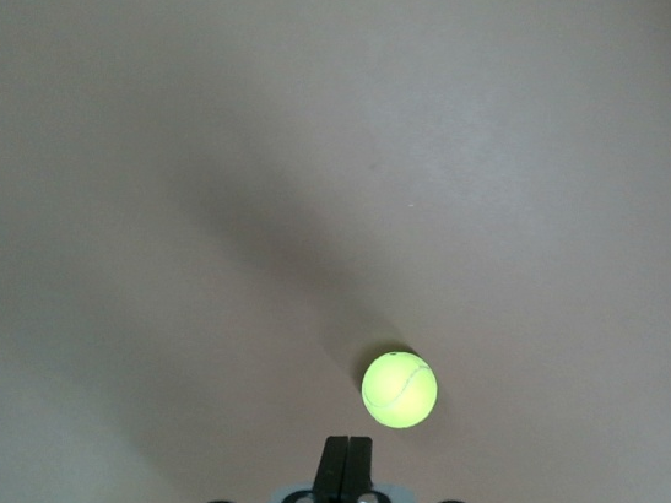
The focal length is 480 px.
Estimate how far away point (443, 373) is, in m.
0.46
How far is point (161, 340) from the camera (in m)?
0.45
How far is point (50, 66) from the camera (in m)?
0.39
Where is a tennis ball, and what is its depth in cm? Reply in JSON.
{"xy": [400, 383], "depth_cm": 40.4}
